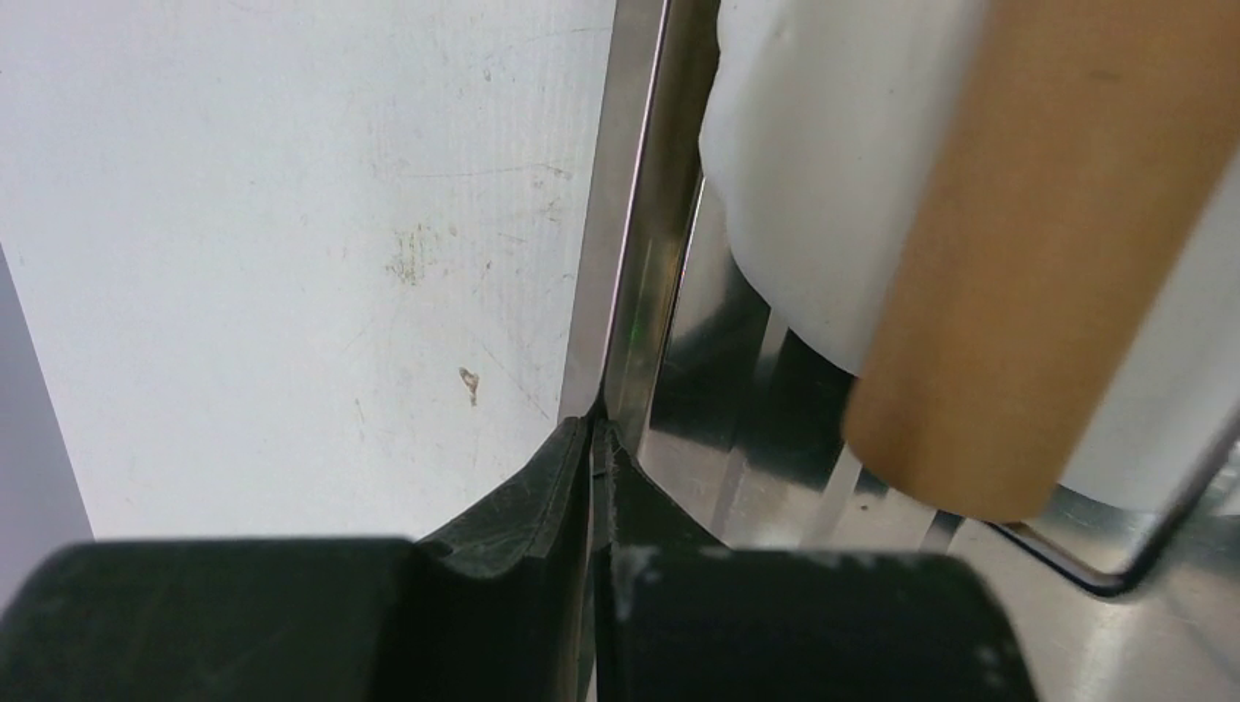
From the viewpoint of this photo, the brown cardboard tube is 6.9 cm away.
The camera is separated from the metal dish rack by 14.2 cm.
